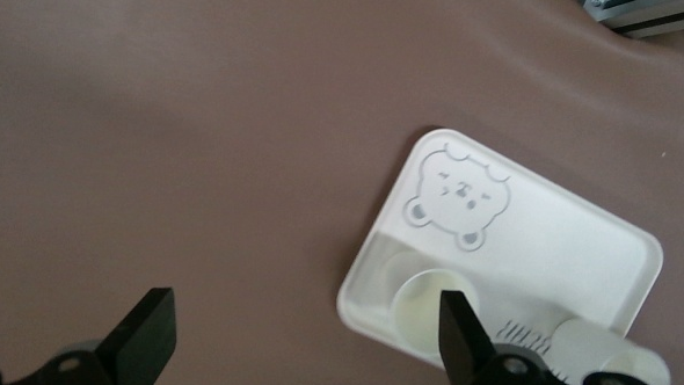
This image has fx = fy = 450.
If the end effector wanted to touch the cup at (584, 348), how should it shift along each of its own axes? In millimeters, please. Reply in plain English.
The arm brings its fingertips to the cup at (584, 348) by translating the gripper 267 mm right, 174 mm down and 281 mm forward.
